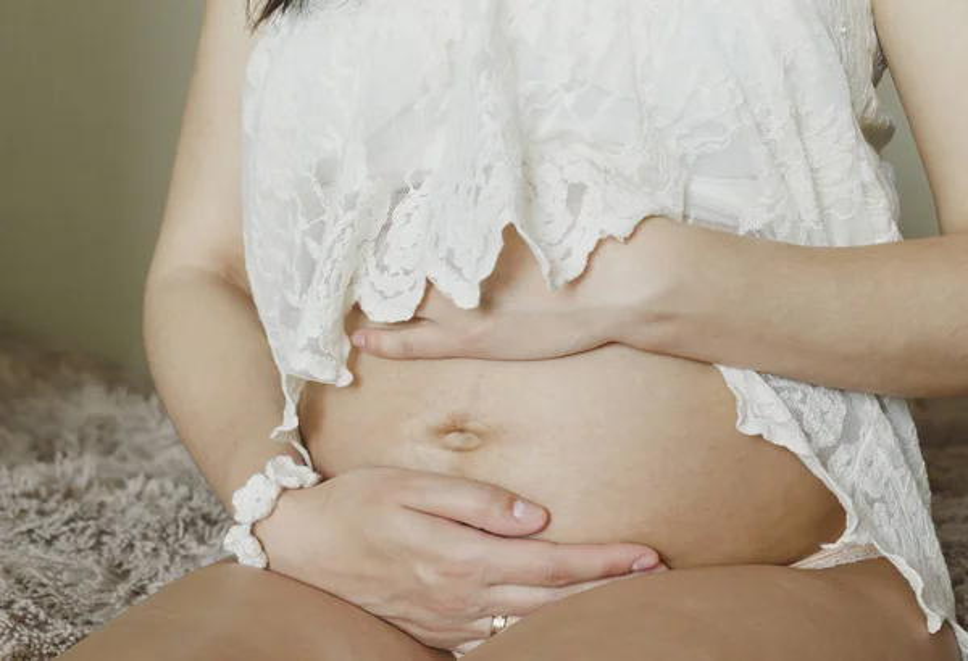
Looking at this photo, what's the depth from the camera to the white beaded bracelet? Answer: 82.5 cm
